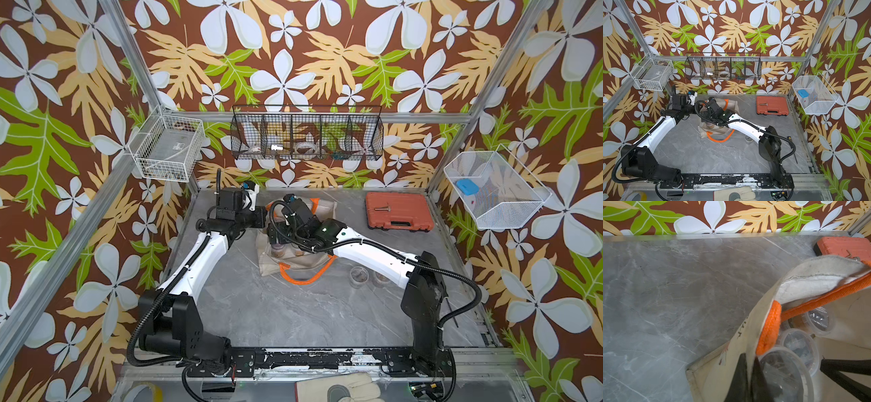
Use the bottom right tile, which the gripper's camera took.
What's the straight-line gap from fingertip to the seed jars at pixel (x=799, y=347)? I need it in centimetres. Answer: 14.6 centimetres
